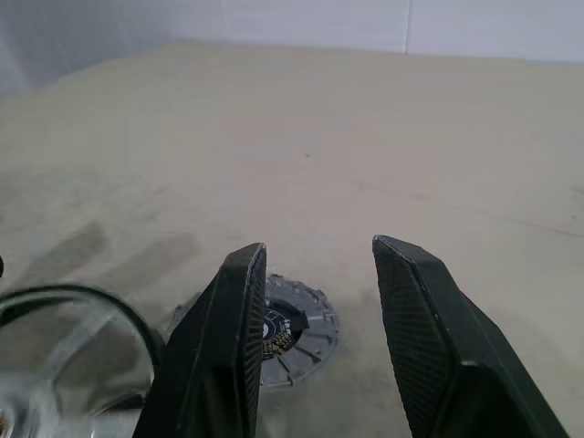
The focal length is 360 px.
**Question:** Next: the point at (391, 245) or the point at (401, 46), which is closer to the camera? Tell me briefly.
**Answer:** It looks like the point at (391, 245) is nearer.

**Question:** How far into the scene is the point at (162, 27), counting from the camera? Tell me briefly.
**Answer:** Close to 0.923m.

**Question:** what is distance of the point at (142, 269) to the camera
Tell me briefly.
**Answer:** Somewhere near 0.255m.

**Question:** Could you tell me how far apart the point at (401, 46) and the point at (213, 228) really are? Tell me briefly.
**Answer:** About 0.527m, straight-line.

